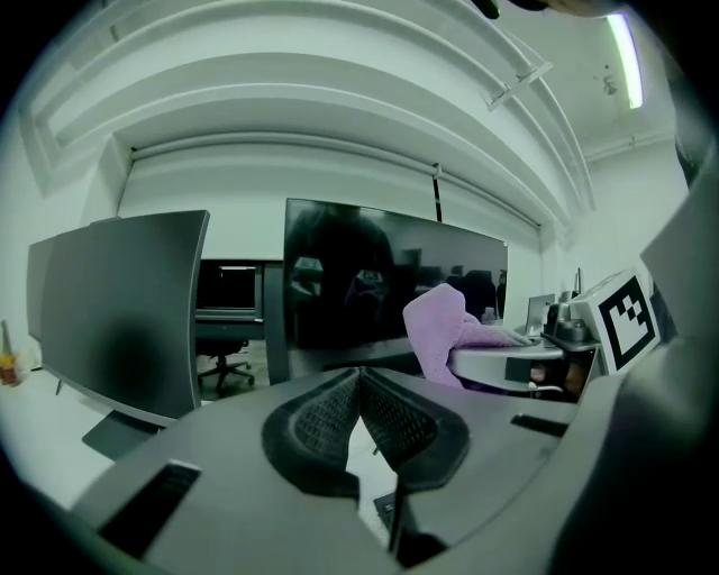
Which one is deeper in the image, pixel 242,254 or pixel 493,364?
Pixel 242,254 is further.
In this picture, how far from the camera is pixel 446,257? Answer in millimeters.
It's about 357mm away.
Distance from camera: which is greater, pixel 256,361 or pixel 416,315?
The farther one is pixel 256,361.
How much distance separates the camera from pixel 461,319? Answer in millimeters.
I'd estimate 143mm.
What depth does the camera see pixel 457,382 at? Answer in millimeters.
Roughly 127mm.
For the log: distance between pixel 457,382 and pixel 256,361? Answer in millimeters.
Estimated: 2576mm.
